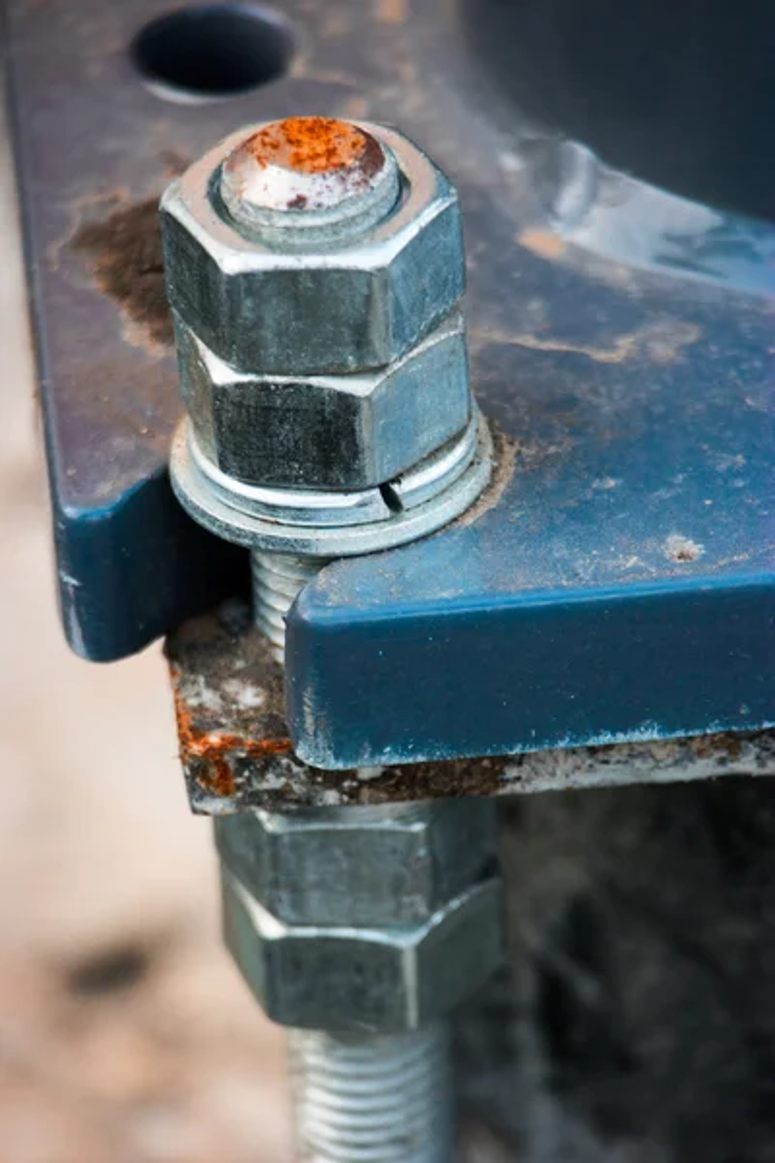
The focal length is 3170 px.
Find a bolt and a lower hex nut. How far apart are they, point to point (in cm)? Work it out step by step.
Bolt: pixel (309, 179), depth: about 41.0 cm
Lower hex nut: pixel (365, 962), depth: about 49.0 cm
Gap in the image plane: about 11.1 cm
Depth gap = 49.0 - 41.0 = 8.0 cm
Total distance = sqrt(gap in the image plane^2 + depth gap^2) = sqrt(11.1^2 + 8.0^2) = 13.7 cm
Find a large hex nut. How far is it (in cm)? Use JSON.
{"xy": [312, 285], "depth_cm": 40.9}
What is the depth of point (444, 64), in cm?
55.4
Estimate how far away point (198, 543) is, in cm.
45.5
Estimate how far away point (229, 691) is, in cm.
46.0
